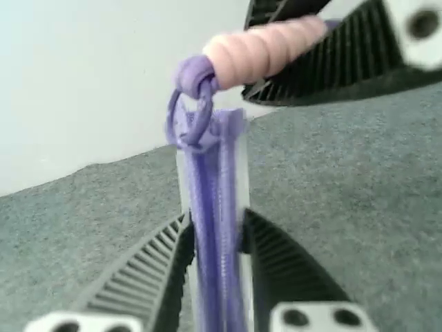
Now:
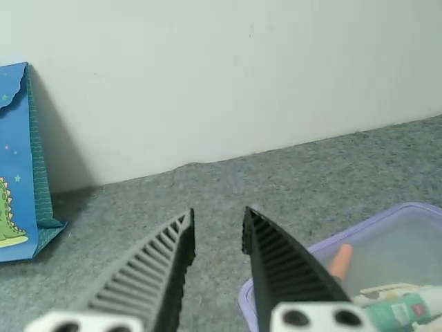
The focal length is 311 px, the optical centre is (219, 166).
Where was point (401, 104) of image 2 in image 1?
hidden
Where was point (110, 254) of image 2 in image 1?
[10, 273]
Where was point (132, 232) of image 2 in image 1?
[32, 246]
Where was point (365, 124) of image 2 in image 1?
[253, 112]
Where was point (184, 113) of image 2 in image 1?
[77, 114]
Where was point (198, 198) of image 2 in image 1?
[102, 200]
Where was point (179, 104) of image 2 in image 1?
[70, 105]
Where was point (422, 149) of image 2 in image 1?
[298, 131]
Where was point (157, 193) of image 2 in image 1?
[56, 201]
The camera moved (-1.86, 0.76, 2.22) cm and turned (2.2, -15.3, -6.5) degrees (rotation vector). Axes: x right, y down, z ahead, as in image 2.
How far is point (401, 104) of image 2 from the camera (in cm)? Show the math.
Same point in image 1: hidden, so can't triangulate
Estimated depth: about 47.4 cm
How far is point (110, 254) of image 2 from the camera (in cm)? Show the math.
Same point in image 1: (10, 273)
Lens distortion: small
With the camera's turn undone = (10, 273) rotated by (-2.2, 15.3, 6.5) degrees = (103, 254)
Shift in x = 103 - 110 = -7 px, too small to triangulate
Estimated depth: about 39.3 cm
